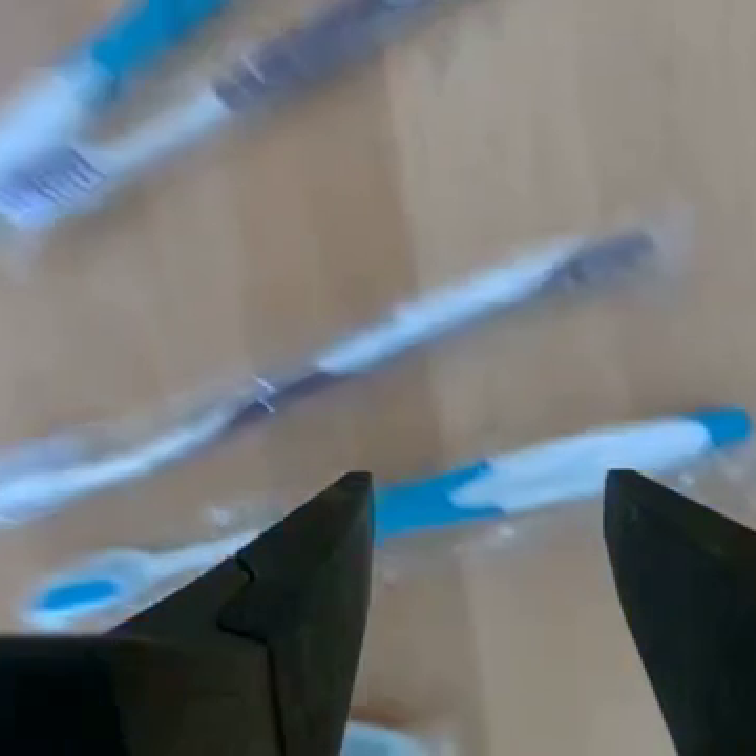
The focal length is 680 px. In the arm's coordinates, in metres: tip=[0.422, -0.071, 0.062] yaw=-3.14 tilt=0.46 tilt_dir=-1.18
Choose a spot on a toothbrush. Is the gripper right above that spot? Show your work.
Toothbrush: at (32, 479)
Going straight down, the gripper lands at: (507, 473)
Error right in the picture ≈ -0.131 m
Error up in the picture ≈ -0.004 m
Picture right, in the arm's axes = (cos(yaw), sin(yaw)) = (cos(-3.14), sin(-3.14)) = (-1.000, -0.002)
Picture up, in the arm's axes = (-sin(yaw), cos(yaw)) = (0.002, -1.000)
Move = error right × picture right + error up × picture up = -0.131 × (-1.000, -0.002) + (-0.004) × (0.002, -1.000) = (0.131, 0.004) m
Target = tip + move = (0.422, -0.071) + (0.131, 0.004) = (0.553, -0.067) m
Length of the move = √(0.131² + 0.004²) = 0.131 m
Lined up (within 0.02 m)? 0.131 ≥ 0.02, so no
